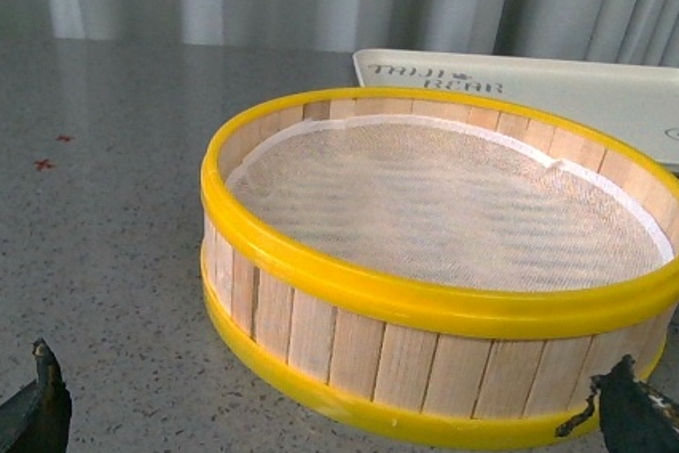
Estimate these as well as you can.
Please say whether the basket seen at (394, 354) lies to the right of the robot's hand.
yes
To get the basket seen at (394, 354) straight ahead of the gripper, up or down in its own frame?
down
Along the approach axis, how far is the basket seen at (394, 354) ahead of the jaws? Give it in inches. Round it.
4 in
